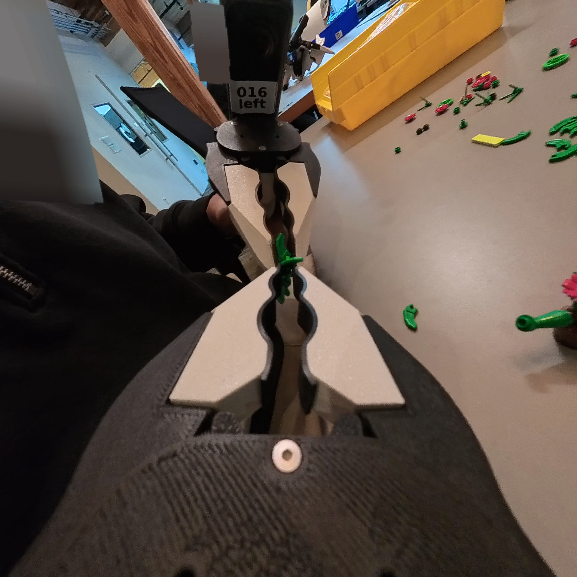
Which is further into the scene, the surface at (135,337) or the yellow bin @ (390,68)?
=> Looks like the yellow bin @ (390,68).
